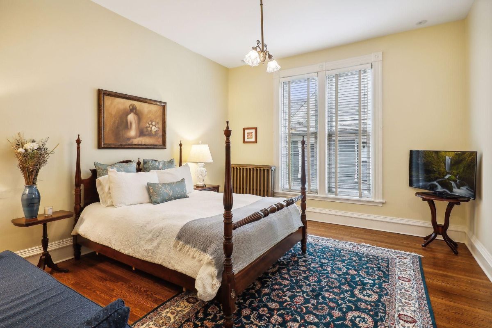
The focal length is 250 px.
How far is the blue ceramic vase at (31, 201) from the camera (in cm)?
235.0
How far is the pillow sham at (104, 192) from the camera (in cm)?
280.7
